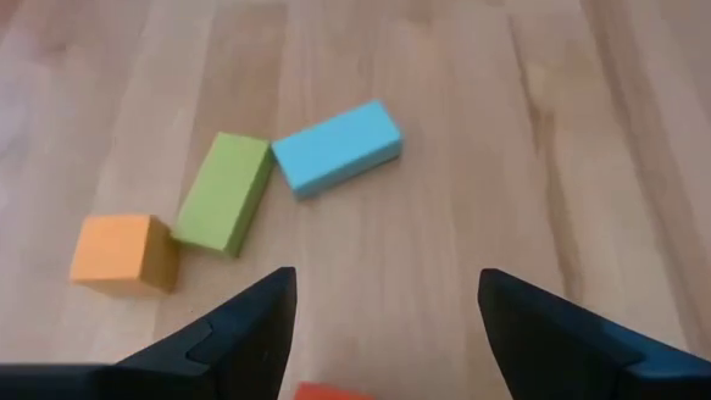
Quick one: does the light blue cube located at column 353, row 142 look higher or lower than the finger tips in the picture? Higher.
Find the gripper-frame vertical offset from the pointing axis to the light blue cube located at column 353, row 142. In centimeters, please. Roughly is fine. Up by 3 cm.
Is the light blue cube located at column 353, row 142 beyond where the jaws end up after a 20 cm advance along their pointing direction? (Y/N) N.
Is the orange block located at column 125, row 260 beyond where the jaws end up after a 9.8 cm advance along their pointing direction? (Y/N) N.
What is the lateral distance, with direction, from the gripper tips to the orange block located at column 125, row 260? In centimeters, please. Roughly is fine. Left by 10 cm.
